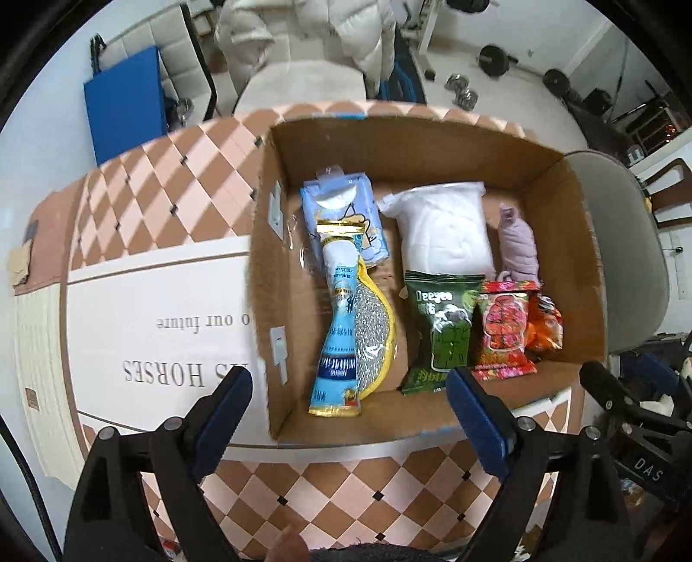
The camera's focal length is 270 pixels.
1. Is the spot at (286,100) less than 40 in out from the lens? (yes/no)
Yes
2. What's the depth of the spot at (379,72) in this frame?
About 737 mm
